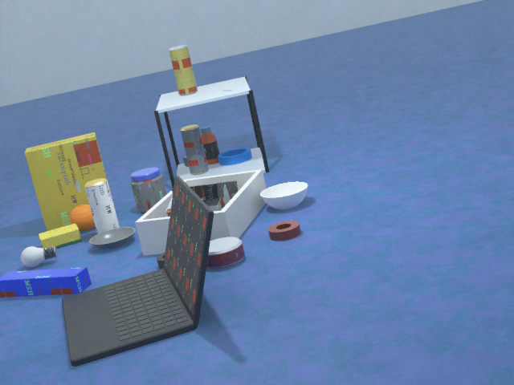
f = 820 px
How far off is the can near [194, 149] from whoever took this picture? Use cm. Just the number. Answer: 228
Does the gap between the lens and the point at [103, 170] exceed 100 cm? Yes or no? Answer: yes
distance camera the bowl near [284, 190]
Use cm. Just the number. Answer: 190
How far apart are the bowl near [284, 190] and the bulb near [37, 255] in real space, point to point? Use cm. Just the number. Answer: 57
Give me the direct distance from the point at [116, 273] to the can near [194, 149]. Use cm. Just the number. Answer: 69
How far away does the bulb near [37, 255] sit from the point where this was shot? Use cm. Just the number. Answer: 180
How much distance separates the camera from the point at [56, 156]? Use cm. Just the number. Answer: 200
